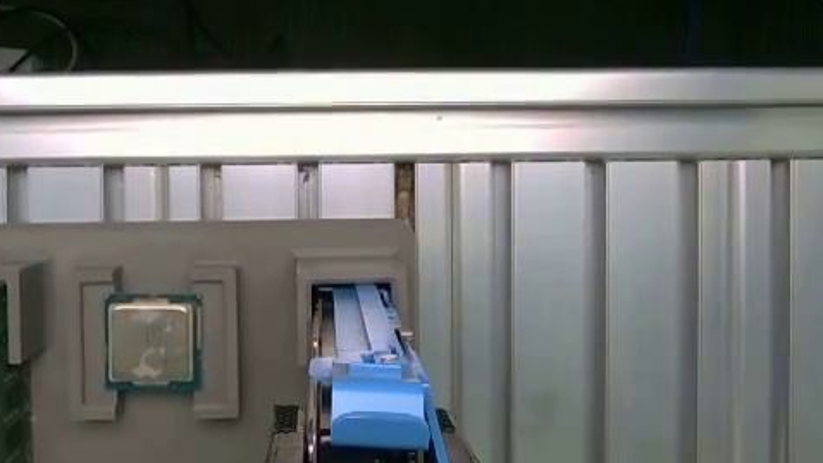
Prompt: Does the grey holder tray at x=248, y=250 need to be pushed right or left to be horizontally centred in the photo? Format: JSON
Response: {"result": "right"}

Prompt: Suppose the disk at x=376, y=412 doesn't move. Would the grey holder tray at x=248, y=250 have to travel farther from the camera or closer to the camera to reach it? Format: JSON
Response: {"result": "closer"}

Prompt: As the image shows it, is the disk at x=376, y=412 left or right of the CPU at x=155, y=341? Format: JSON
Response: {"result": "right"}

